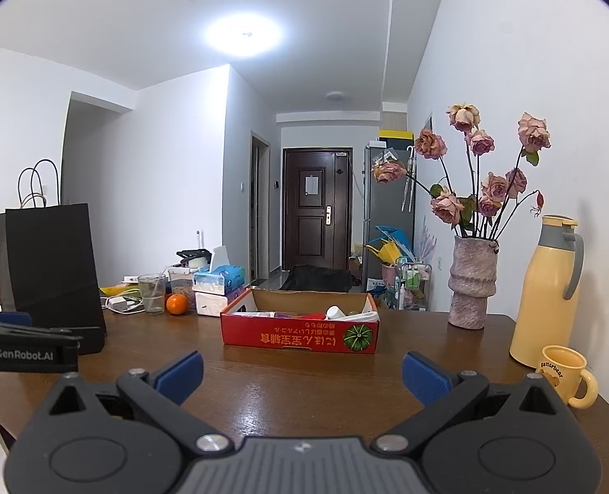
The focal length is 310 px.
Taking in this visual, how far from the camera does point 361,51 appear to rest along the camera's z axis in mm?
2634

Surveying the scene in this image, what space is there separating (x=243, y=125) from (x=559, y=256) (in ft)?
11.89

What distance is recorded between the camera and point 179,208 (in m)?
3.16

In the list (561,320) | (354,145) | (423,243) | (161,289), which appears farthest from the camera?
(354,145)

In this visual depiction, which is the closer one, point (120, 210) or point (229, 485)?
point (229, 485)

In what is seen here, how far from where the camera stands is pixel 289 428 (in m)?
0.35

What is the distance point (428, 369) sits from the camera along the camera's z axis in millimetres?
99

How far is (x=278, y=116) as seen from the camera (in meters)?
4.77

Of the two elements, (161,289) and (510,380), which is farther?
(161,289)

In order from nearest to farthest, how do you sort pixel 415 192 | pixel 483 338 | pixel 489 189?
pixel 489 189
pixel 483 338
pixel 415 192

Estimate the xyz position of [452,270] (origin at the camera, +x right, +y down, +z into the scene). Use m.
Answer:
(0.393, 0.055, 0.747)

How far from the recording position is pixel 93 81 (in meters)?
2.42

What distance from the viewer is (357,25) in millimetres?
2164

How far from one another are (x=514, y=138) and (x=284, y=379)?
1094mm

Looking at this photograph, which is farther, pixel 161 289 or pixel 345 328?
pixel 161 289

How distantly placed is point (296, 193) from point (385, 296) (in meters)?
2.84

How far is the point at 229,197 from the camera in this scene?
327.1 cm

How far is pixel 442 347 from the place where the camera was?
0.60 meters

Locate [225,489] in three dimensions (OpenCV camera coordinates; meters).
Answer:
(-0.013, 0.040, 0.037)

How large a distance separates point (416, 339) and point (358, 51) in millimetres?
3004

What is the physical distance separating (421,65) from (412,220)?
1681 mm

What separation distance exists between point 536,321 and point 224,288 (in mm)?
741

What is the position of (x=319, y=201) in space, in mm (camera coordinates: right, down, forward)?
(249, -769, 5094)
